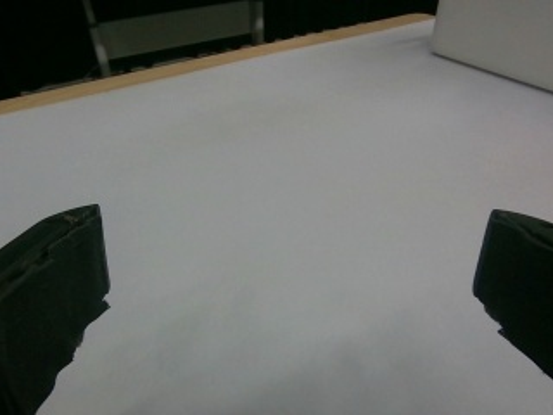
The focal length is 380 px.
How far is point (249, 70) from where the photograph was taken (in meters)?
0.443

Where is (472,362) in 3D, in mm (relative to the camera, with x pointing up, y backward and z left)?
(-68, -169, -86)

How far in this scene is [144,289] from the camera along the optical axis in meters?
0.196

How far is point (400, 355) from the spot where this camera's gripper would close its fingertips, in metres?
0.097

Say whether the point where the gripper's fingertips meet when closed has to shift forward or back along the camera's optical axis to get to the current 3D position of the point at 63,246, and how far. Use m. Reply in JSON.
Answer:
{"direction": "back", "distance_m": 0.044}

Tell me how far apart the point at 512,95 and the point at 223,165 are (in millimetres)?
302

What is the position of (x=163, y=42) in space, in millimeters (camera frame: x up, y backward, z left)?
(750, -1673, 515)

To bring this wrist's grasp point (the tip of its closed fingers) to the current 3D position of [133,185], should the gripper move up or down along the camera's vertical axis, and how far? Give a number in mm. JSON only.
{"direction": "up", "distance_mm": 23}

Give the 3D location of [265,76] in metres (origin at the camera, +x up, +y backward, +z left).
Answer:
(0.147, -0.423, 0.013)

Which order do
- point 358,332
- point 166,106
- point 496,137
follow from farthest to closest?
1. point 166,106
2. point 496,137
3. point 358,332

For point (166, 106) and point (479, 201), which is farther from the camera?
point (166, 106)

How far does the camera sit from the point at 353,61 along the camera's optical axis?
46.0 cm

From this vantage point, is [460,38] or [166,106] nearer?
[166,106]

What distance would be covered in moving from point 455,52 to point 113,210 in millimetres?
418

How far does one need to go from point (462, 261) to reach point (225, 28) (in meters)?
1.844

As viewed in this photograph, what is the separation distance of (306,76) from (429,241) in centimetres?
26.3

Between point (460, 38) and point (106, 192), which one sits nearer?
point (106, 192)

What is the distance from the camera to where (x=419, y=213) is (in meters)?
0.245

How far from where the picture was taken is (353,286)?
0.656ft

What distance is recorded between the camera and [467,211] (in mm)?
248

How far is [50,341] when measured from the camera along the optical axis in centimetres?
6.7

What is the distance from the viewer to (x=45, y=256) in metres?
0.066

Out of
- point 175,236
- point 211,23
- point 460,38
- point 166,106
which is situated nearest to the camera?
point 175,236

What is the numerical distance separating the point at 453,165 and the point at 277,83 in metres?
0.206

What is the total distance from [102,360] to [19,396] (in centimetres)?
11.8

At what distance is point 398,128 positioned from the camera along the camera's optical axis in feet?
1.086

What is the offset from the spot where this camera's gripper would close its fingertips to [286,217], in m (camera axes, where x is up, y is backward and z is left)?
(0.002, -0.128, -0.002)
